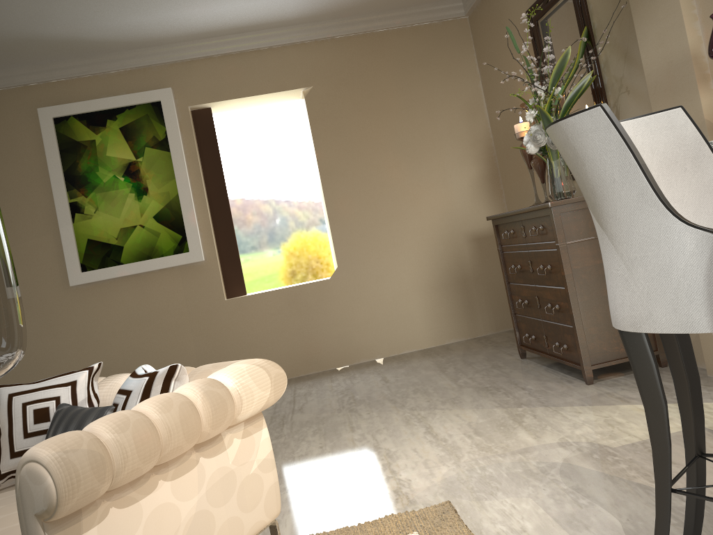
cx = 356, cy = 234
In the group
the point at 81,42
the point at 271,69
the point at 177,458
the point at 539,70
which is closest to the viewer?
the point at 177,458

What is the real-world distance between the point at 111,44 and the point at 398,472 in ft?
10.7

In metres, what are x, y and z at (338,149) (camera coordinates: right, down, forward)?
(-0.13, -0.59, 4.29)

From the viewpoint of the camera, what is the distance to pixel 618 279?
1.11 metres

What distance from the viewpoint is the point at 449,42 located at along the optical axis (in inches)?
174

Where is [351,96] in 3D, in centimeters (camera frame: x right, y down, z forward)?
(-3, -97, 432)

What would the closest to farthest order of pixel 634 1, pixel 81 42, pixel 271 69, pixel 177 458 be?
pixel 177 458 < pixel 634 1 < pixel 81 42 < pixel 271 69

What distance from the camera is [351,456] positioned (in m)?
2.35

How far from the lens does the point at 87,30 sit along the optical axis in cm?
370

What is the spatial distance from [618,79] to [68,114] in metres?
3.31

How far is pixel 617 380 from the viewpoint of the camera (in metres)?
2.66

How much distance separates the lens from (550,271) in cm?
284

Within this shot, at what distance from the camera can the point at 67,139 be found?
13.3 feet

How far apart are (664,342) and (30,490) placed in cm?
122

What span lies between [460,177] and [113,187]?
2.37m

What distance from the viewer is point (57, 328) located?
4.02 m

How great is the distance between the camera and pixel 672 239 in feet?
3.30

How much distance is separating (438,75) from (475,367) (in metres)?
2.11

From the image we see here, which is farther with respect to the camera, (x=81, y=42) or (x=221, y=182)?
(x=221, y=182)

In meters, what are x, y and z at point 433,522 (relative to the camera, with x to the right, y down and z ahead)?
(0.21, 0.77, 1.66)

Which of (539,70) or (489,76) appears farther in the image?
(489,76)

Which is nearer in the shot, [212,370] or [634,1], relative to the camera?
[212,370]

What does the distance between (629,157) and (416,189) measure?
10.9 ft
